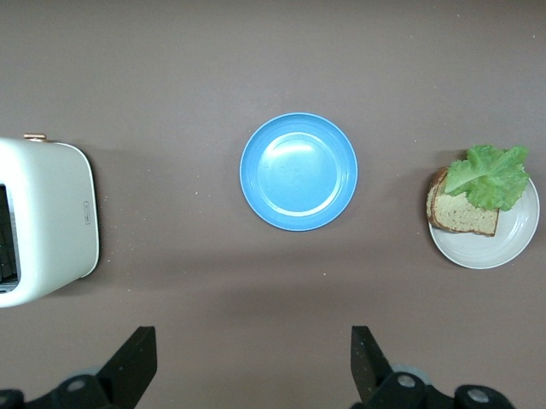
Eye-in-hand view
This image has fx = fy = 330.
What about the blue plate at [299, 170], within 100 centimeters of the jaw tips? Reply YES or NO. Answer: YES
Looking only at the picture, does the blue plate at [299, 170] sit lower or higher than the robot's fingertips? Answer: higher
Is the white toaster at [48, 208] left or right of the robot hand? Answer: left
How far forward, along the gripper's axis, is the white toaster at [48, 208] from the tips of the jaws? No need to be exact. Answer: 28 centimeters
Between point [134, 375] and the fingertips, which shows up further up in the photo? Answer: the fingertips
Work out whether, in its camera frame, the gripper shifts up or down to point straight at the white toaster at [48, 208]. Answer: up
